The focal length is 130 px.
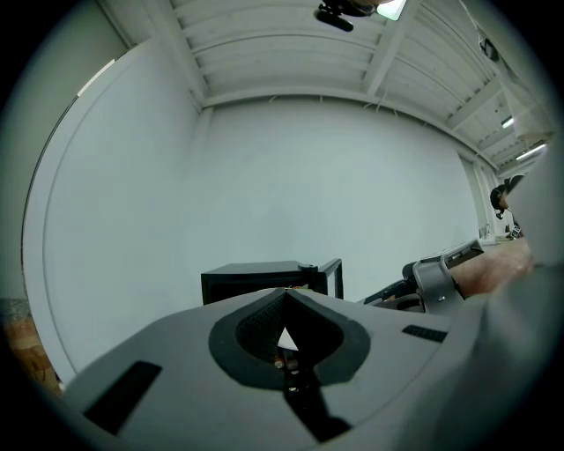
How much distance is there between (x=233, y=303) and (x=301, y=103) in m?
1.820

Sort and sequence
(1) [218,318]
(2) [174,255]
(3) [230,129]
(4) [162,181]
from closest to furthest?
1. (1) [218,318]
2. (4) [162,181]
3. (2) [174,255]
4. (3) [230,129]

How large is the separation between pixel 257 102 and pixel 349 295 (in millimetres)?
2142

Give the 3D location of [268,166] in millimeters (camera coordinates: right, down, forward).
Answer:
(-130, -484, 1063)

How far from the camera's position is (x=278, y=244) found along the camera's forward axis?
97.5 cm

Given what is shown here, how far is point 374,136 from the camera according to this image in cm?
114.6

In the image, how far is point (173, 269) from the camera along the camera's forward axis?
84.2 centimetres

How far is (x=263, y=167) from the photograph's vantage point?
106.1cm

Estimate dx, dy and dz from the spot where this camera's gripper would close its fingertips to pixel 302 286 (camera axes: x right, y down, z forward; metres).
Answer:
(0.056, 0.158, 0.312)

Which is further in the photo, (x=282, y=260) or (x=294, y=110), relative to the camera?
(x=294, y=110)

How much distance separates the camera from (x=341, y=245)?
3.231 ft

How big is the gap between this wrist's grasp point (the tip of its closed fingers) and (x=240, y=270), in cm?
41.6

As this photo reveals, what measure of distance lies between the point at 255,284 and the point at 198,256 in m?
0.800

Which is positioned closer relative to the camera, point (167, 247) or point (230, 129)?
point (167, 247)

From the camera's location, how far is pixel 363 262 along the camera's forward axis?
3.184ft

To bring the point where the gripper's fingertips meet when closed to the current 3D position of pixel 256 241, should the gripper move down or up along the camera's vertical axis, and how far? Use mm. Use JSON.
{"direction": "down", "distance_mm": 78}

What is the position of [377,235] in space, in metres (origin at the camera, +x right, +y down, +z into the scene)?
(0.804, 0.098, 1.001)

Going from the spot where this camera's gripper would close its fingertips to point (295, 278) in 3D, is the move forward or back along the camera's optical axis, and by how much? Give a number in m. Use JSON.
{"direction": "forward", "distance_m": 0.314}

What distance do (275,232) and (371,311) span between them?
930mm

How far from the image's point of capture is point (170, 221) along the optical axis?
0.843 m

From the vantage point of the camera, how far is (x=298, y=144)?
110.3 cm

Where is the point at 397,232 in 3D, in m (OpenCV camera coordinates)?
(1.042, 0.081, 1.006)

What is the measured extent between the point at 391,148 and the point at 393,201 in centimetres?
66.6

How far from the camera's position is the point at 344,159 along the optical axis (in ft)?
3.577

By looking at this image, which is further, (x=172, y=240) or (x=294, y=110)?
(x=294, y=110)

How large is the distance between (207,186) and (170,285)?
846mm

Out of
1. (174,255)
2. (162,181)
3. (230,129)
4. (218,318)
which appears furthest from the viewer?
(230,129)
